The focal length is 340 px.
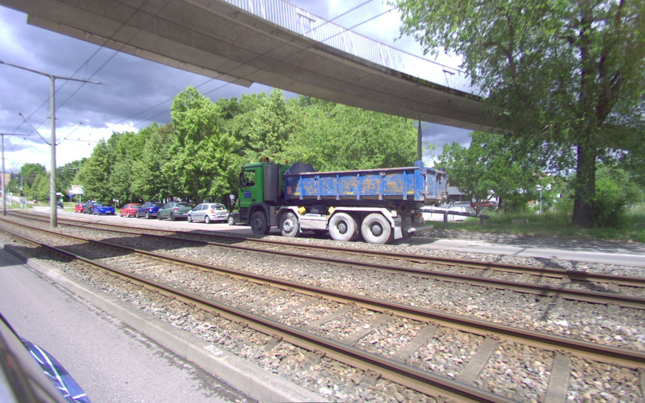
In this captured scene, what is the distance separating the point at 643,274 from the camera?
557 centimetres

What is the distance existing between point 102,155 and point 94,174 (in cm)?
308

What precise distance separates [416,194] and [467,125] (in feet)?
37.6

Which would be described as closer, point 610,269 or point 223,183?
point 610,269

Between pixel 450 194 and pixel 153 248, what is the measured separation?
9.76 metres

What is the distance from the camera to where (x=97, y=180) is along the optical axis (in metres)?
52.0

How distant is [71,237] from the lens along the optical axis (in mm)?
15223

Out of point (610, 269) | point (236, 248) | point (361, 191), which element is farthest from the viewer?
point (361, 191)

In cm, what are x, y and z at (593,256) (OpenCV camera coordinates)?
(672, 133, 816)

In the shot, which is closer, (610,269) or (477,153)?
(610,269)

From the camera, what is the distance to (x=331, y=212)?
12885mm

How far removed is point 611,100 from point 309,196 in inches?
420

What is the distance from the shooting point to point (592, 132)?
13.6 m

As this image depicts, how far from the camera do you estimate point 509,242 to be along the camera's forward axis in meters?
12.2

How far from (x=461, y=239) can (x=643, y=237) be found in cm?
593

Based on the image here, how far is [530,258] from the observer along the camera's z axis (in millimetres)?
7247

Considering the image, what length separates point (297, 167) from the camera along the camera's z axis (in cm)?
1535

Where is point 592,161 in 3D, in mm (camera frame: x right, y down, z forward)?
(10395, -1437, 12650)

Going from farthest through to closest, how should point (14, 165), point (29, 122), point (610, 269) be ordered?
1. point (14, 165)
2. point (29, 122)
3. point (610, 269)

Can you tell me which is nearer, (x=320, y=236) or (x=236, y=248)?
(x=236, y=248)

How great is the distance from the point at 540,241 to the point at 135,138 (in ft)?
201

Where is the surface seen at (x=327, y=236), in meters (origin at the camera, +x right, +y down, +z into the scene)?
(0.39, 1.42, 13.38)

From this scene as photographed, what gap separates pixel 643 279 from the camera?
5543 millimetres
